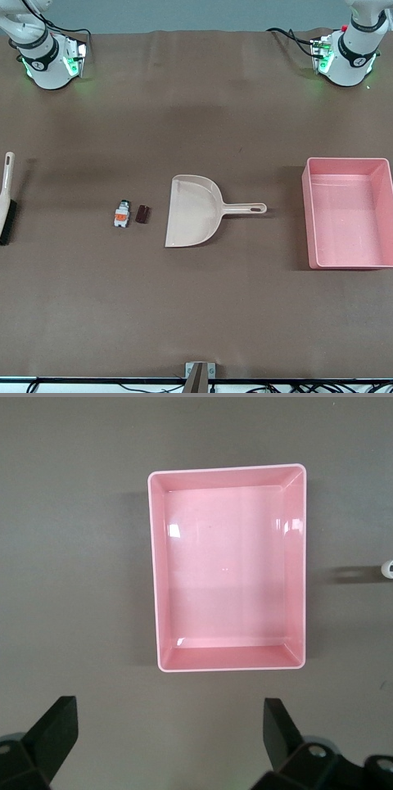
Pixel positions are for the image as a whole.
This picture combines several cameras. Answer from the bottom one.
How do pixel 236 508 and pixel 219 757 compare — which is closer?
pixel 236 508

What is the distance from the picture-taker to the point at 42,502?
59.3 centimetres

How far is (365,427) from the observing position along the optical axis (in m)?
0.568

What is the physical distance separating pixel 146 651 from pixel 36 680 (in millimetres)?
237

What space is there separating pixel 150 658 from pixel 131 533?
244mm

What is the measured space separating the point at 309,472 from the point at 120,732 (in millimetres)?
628

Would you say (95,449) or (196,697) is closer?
(95,449)

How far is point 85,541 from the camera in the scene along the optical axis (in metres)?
0.600

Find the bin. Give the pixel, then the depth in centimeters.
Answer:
(157, 569), 52.1 centimeters

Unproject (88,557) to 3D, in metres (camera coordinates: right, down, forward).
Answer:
(-0.208, -0.068, 0.604)

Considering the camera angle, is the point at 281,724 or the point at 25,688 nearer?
the point at 281,724

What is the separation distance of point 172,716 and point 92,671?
0.187 metres

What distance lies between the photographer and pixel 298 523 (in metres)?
0.513

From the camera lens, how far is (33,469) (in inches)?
23.05

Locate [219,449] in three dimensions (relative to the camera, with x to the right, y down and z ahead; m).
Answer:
(0.042, -0.262, 0.576)

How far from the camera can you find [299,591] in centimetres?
52.7

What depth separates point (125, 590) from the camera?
0.611 meters

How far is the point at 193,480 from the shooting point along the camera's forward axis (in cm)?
52.8
